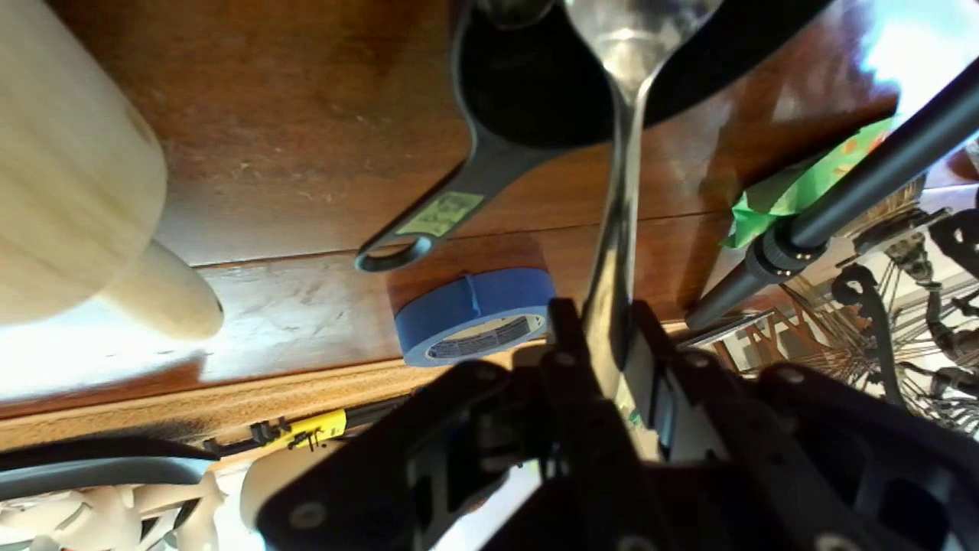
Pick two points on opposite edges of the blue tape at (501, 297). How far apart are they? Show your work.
Real span ≈ 10.0 cm
Edges: (398, 335), (554, 294)
Span in the image = √((554 - 398)² + (335 - 294)²) = 161 px
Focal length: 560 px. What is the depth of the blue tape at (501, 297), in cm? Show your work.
Depth = focal length × real span / span in the image = 560 × 10.0 / 161 = 34.8 cm
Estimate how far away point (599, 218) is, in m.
0.310
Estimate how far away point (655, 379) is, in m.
0.133
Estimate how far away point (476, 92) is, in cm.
11.7
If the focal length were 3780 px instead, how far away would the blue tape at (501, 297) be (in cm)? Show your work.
Depth = focal length × real span / span in the image = 3780 × 10.0 / 161 = 234.8 cm
